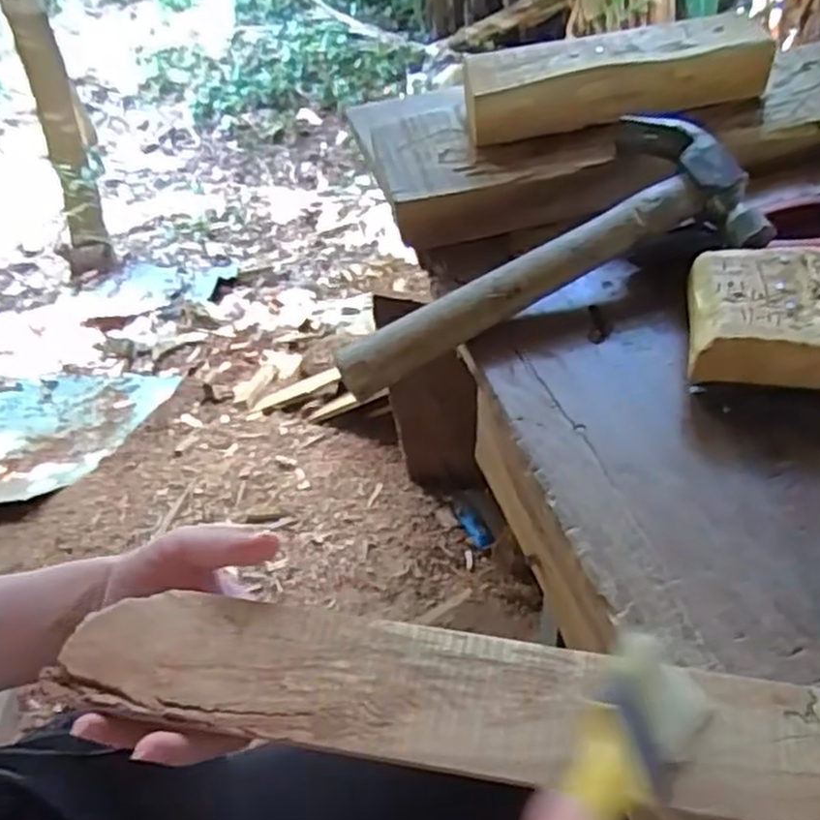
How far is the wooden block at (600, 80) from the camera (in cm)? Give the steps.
Endpoints: (465, 104), (774, 53)
Real span ≈ 21.9 cm
Apparent span = √((774 - 465)² + (104 - 53)²) = 313 px
Focal length ≈ 730 px
Distance = focal length × real span / apparent span = 730 × 21.9 / 313 = 51.1 cm
